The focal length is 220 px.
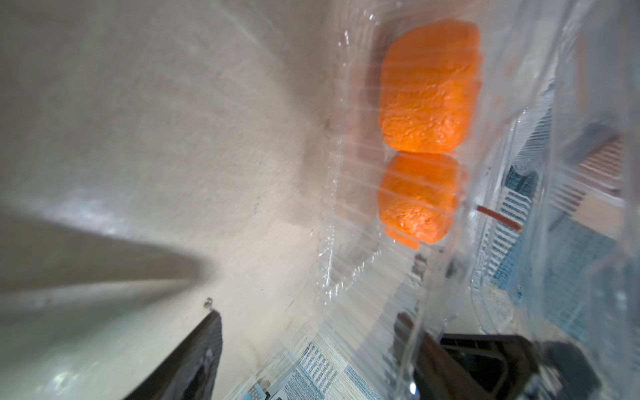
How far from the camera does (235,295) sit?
13.1 centimetres

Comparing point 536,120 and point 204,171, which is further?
point 536,120

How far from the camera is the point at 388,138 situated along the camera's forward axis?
10.9 centimetres

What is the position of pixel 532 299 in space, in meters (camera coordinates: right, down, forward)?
(0.497, 0.219, 0.497)

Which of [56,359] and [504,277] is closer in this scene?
[56,359]

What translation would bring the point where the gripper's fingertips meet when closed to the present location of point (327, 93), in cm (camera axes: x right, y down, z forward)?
(0.8, -9.2, 0.2)

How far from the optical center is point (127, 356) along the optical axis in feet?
0.29

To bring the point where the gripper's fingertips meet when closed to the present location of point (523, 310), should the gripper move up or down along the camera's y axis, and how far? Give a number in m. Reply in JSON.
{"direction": "down", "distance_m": 0.192}

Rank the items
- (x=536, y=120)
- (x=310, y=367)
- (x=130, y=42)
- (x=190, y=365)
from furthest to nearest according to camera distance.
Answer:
1. (x=310, y=367)
2. (x=536, y=120)
3. (x=190, y=365)
4. (x=130, y=42)

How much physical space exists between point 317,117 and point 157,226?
73mm

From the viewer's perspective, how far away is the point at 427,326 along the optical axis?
17.7cm

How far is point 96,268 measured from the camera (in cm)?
6.2

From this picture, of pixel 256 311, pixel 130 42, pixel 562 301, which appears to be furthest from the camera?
pixel 562 301

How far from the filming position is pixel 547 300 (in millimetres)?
489

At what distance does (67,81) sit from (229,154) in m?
0.04

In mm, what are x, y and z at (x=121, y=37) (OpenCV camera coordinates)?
(-36, -28, 43)

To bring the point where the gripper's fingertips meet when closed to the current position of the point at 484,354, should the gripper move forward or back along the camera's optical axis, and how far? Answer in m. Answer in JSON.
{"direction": "forward", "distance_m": 0.026}

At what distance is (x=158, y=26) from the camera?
4.6cm

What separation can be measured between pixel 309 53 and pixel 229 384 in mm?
267

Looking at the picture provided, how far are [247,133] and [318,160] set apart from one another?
0.168ft

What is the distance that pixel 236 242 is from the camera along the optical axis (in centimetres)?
10.6

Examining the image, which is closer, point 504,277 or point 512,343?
point 512,343

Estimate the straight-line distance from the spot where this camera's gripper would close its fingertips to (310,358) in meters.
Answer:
0.66

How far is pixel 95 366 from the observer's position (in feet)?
0.26

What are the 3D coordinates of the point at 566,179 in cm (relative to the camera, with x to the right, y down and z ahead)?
(60.1, -3.3, 52.2)

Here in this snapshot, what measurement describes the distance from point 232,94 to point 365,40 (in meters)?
0.07

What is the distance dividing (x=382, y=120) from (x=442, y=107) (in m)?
0.03
